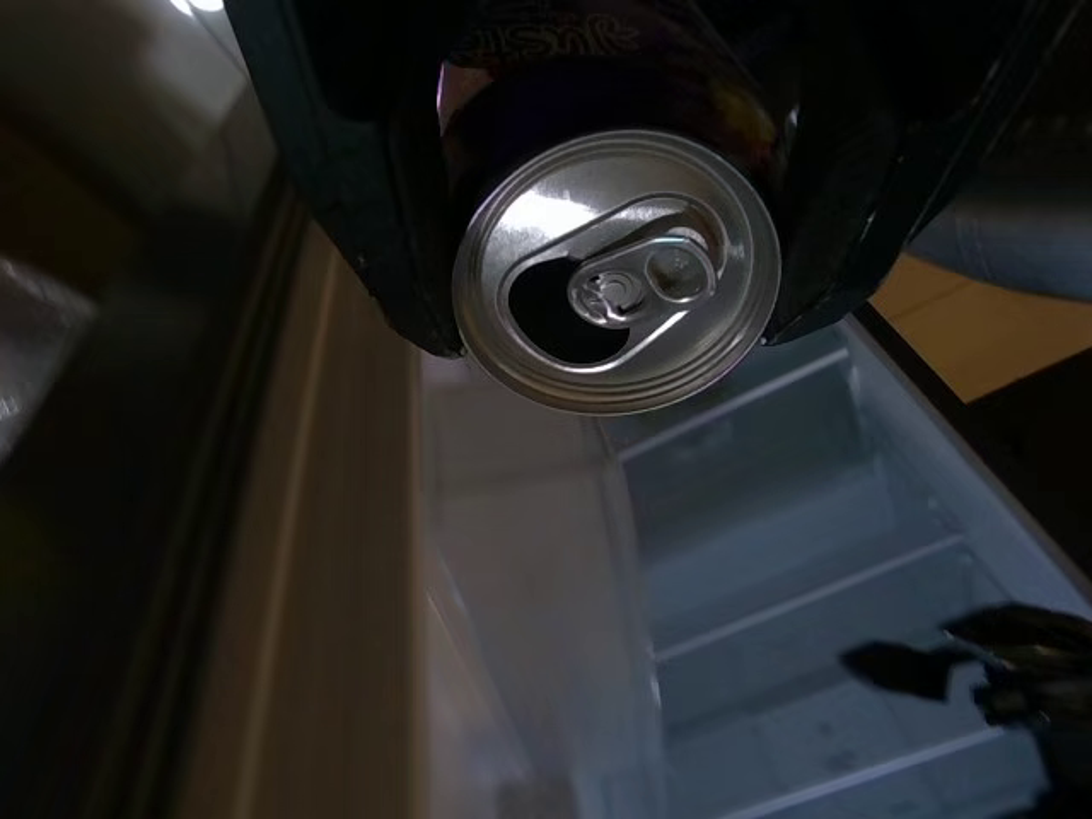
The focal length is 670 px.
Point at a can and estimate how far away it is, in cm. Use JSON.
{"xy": [611, 140], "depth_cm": 7.4}
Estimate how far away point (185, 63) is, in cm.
71.2
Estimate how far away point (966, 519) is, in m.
0.619
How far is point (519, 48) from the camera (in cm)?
8.3
